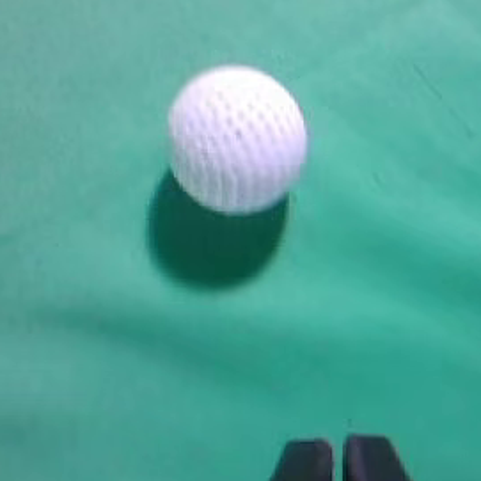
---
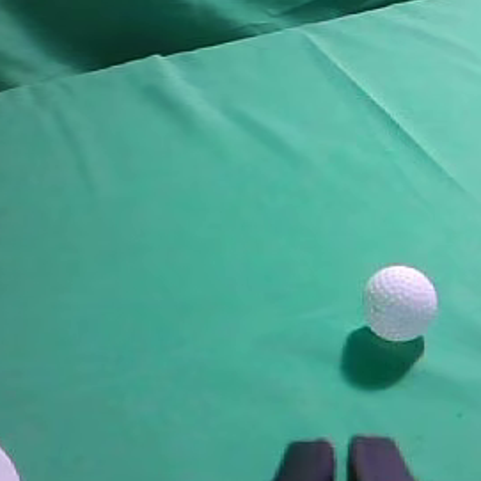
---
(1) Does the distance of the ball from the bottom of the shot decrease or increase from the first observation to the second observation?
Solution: decrease
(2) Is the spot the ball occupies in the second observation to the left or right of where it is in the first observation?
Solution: right
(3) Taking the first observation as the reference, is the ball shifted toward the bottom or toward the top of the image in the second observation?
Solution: toward the bottom
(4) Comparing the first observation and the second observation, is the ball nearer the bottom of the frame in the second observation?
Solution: yes
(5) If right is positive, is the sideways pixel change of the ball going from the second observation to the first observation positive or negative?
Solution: negative
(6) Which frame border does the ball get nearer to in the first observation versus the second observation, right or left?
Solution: left
